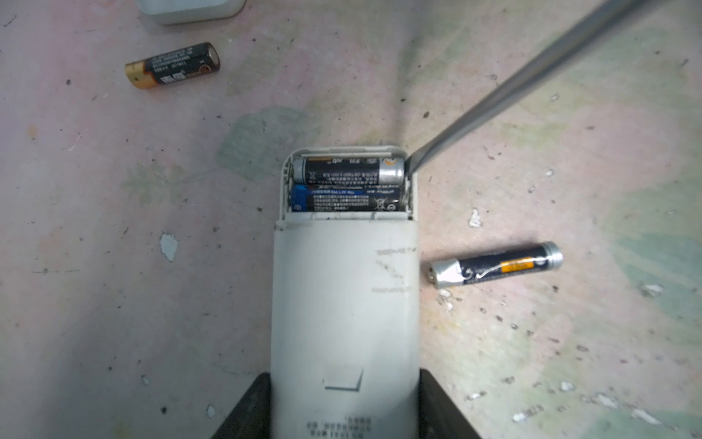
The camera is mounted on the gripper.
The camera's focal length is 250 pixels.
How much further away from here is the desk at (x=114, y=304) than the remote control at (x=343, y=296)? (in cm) 3.6
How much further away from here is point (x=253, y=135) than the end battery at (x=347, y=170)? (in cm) 2.1
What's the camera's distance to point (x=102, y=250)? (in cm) 12.5
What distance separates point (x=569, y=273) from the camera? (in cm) 9.2
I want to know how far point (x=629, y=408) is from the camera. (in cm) 8.7
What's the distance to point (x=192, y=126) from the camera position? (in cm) 12.0
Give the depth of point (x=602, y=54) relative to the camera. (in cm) 9.4
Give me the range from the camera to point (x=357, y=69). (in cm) 10.9
